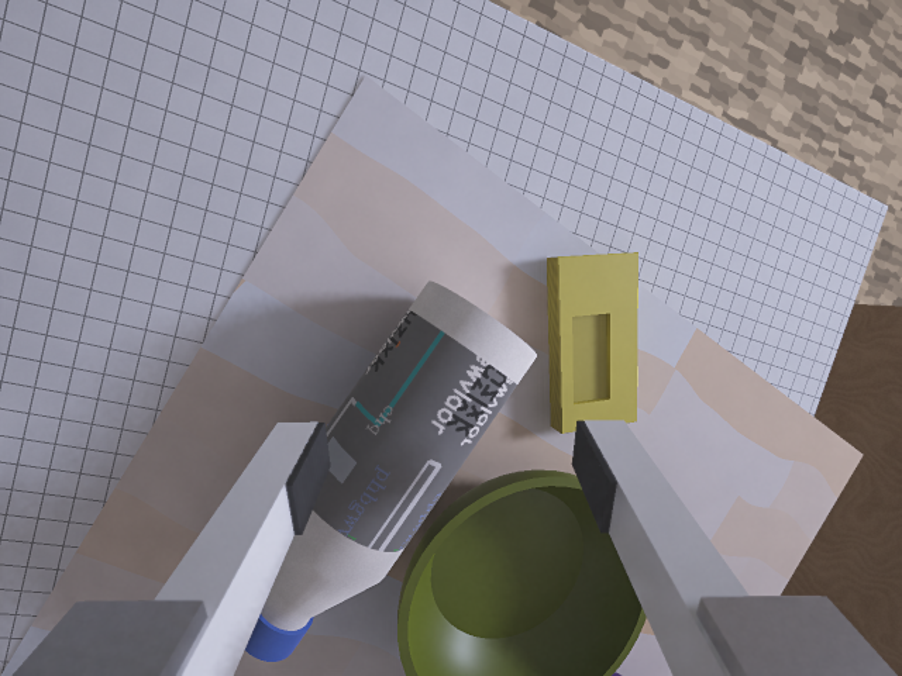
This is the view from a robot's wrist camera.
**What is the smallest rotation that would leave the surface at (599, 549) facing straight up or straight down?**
49°.

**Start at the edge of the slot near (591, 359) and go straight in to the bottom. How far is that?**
0.4 centimetres.

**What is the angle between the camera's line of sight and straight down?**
16°.

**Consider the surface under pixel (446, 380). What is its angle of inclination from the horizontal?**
14°.

